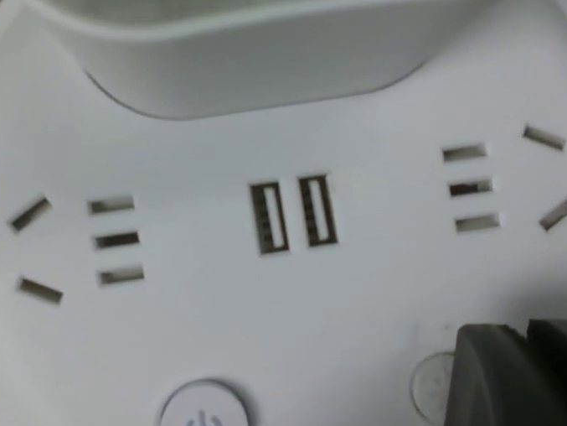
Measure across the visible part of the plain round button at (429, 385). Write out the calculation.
Physical size ≈ 1.1 cm
Endpoints: (425, 419), (434, 353)
Apparent size = √((434 - 425)² + (419 - 353)²) = 67 px
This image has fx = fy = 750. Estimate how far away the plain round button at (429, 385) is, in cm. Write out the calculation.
Depth = focal length · physical size / apparent size = 750 · 1.1 / 67 = 12.3 cm
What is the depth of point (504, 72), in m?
0.14
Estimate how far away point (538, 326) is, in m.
0.11
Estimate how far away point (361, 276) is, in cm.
13.2
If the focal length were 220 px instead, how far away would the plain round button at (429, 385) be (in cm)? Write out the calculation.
Depth = focal length · physical size / apparent size = 220 · 1.1 / 67 = 3.6 cm
